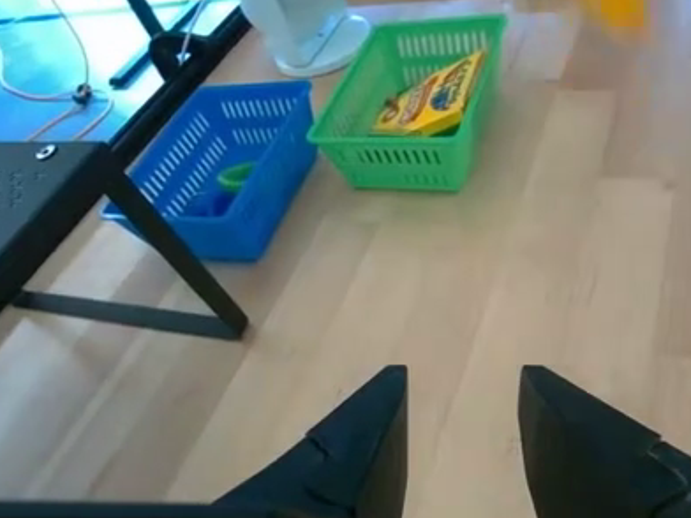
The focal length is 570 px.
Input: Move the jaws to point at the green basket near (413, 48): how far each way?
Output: 0.8 centimetres to the left and 8.5 centimetres up should do it.
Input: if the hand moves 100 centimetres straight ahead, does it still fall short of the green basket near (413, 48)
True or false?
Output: False.
